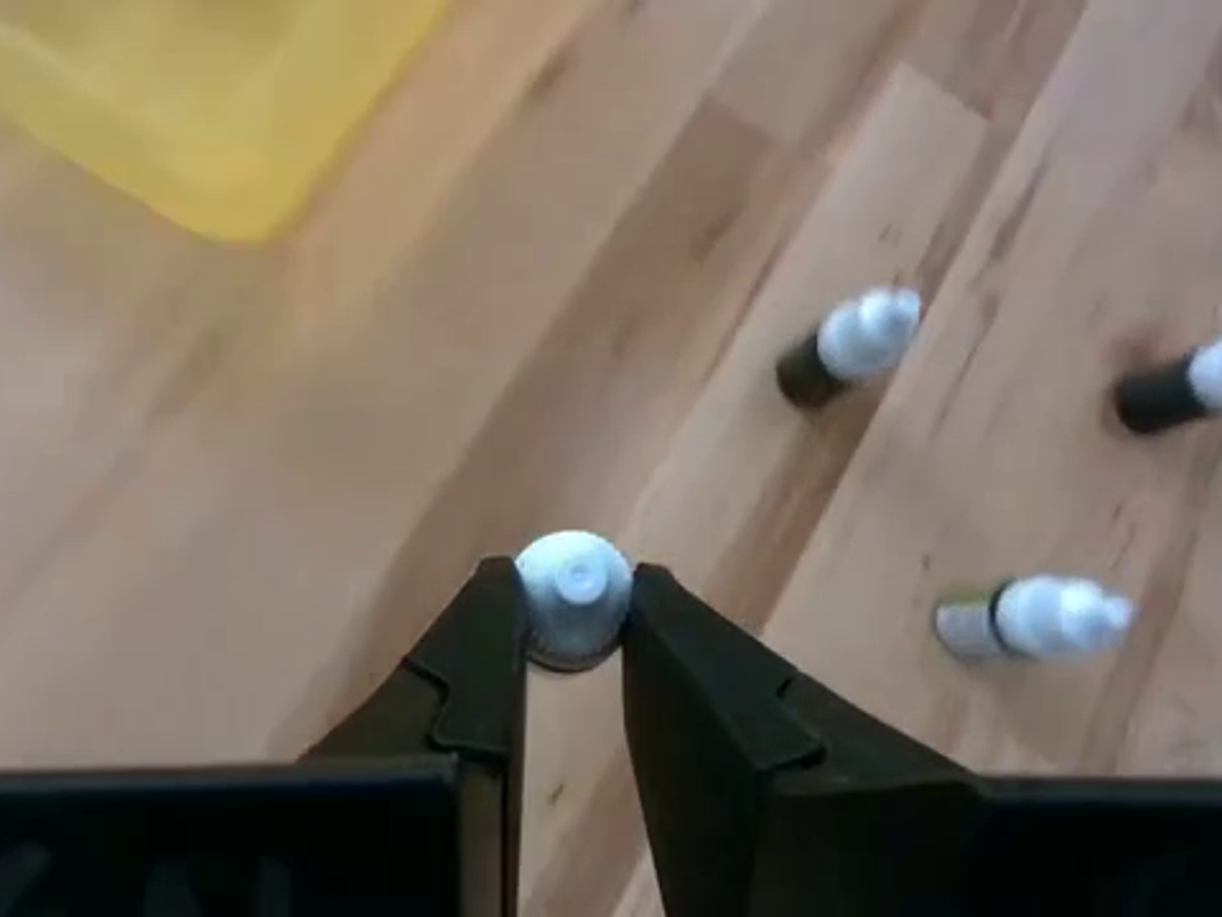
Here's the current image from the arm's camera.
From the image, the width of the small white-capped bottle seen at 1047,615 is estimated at 1.8 centimeters.
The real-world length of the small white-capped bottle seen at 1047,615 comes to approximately 4.6 centimeters.
